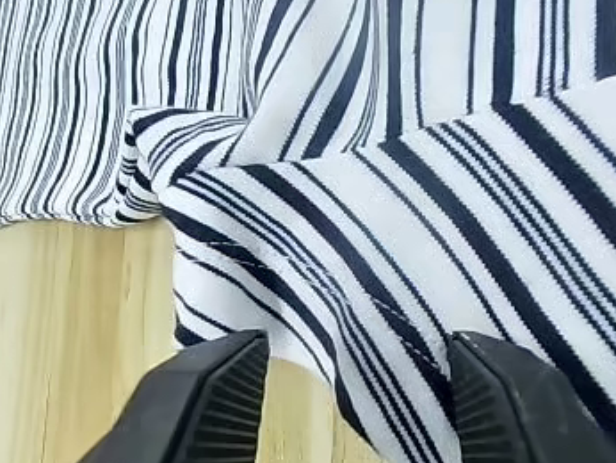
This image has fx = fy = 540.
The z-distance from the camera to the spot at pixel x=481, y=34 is 4.4 in.
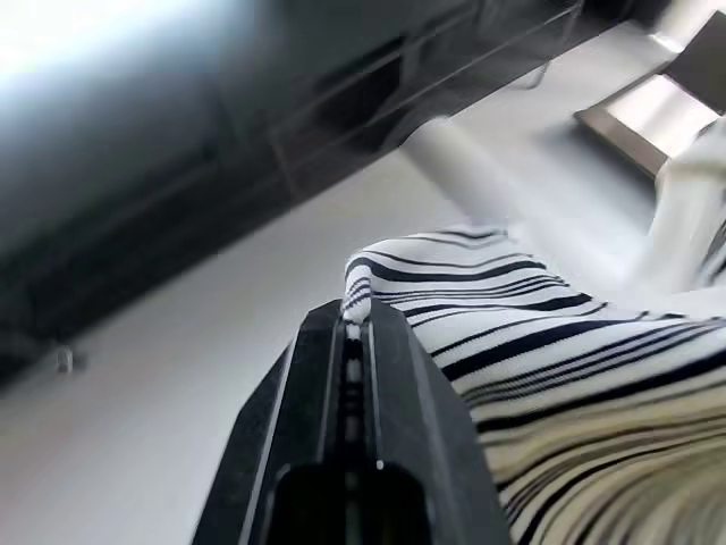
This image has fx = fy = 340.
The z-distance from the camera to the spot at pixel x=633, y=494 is 3.6 in.
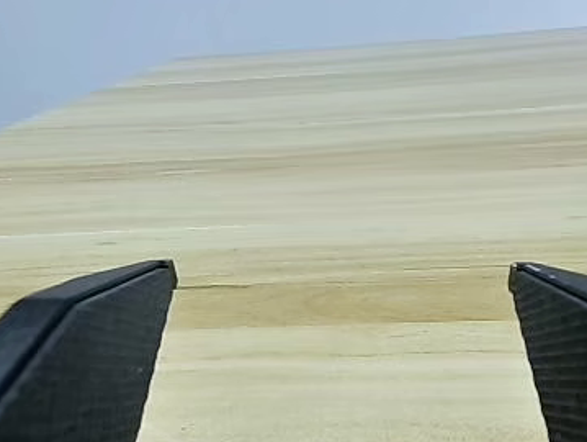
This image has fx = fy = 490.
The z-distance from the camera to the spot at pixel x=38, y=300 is 3.0 in.
